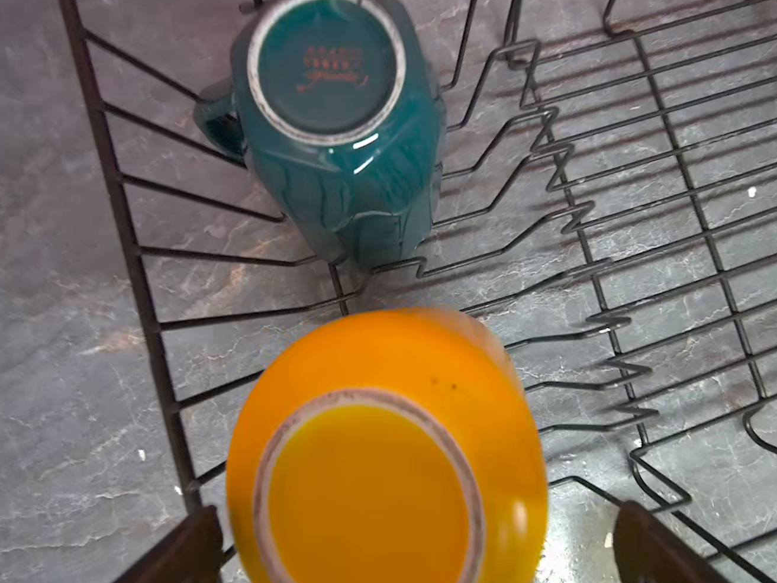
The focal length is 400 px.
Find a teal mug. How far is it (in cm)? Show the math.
Location: (339, 119)
Edge pixels: (270, 194), (422, 52)
Apparent size = √((422 − 270)² + (194 − 52)²) = 208 px
Real size ≈ 6.3 cm
Depth = focal length × real size ÷ apparent size = 400 × 6.3 ÷ 208 = 12.1 cm
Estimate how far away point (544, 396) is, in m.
0.254
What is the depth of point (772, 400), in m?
0.240
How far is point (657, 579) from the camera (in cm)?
8.0
